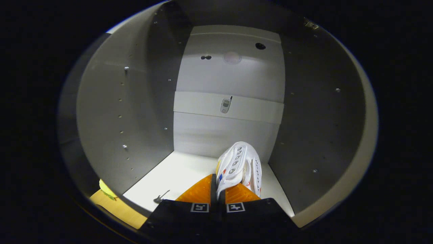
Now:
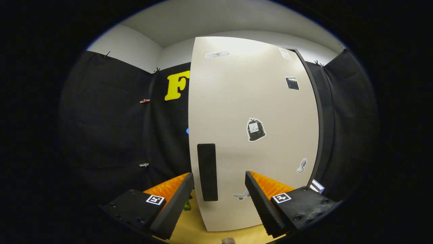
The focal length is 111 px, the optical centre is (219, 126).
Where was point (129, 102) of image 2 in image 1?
out of view
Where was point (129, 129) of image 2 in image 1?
out of view
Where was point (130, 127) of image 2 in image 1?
out of view
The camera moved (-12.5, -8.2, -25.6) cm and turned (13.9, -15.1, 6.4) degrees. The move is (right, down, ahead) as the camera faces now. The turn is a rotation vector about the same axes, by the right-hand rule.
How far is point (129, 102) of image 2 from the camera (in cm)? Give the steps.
Same point in image 1: out of view, so can't triangulate
Depth ≈ 68.4 cm
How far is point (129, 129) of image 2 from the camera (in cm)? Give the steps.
Same point in image 1: out of view, so can't triangulate
Depth ≈ 68.6 cm
